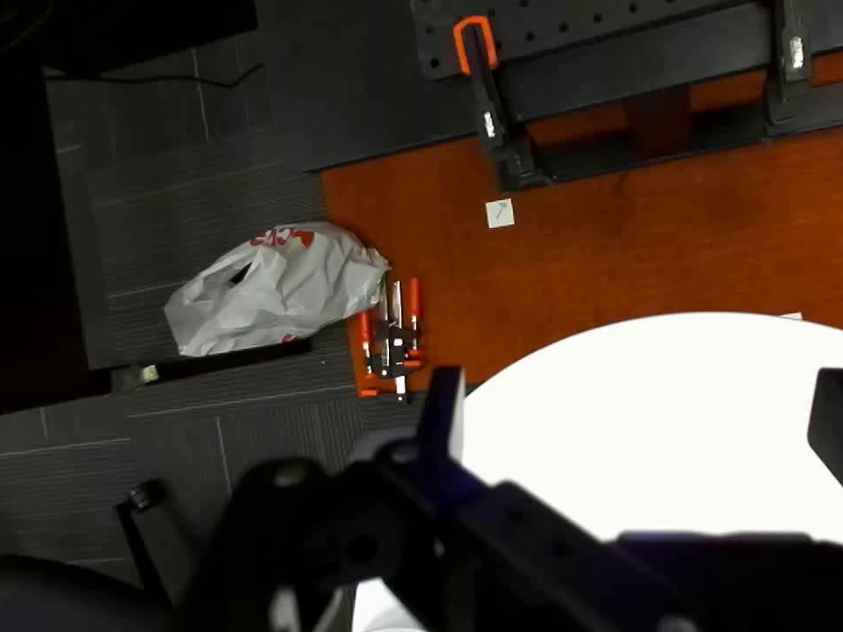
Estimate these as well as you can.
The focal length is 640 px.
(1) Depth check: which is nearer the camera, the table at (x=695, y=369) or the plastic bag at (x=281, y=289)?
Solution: The table
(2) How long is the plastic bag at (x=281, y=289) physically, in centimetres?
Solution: 39.8 cm
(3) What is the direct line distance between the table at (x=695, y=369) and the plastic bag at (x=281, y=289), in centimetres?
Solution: 87.7 cm
